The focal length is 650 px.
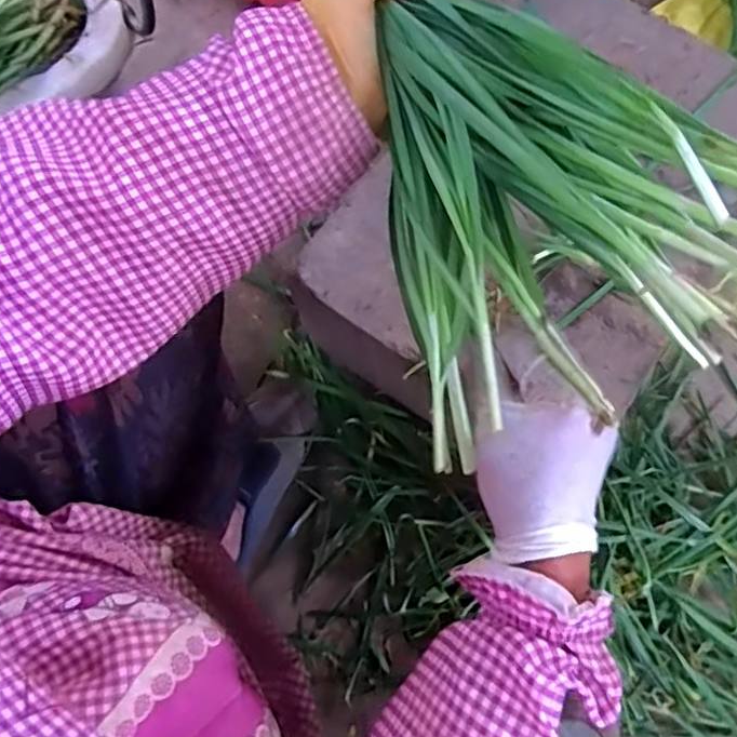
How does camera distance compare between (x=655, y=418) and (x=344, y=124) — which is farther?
(x=655, y=418)

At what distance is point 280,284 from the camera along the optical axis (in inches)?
29.96

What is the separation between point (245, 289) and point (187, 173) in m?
0.471

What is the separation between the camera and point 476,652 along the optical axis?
304 mm

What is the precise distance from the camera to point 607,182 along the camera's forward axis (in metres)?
0.269

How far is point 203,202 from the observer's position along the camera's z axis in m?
0.310

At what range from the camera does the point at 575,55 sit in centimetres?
26.6

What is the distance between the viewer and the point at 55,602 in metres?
0.335

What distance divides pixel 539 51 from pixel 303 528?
537 millimetres

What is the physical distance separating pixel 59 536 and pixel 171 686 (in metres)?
0.105

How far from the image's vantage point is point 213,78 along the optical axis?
0.962 ft

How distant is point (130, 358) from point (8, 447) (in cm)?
8.6

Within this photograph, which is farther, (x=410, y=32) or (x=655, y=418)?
(x=655, y=418)

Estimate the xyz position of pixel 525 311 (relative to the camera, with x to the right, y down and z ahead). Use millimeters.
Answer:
(79, -29, 316)

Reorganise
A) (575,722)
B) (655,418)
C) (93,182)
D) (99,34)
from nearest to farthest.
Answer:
(93,182), (99,34), (575,722), (655,418)

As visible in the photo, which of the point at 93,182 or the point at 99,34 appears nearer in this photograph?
the point at 93,182

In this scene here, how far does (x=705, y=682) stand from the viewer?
2.062ft

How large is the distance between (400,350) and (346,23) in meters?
0.263

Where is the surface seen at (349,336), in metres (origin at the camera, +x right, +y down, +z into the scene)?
(-0.018, -0.039, 0.732)

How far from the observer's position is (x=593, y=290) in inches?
20.70

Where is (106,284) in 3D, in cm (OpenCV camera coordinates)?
(-12.3, -4.1, 31.8)

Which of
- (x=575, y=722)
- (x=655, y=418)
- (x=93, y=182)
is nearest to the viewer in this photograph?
(x=93, y=182)

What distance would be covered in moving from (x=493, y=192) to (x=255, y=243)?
5.02 inches
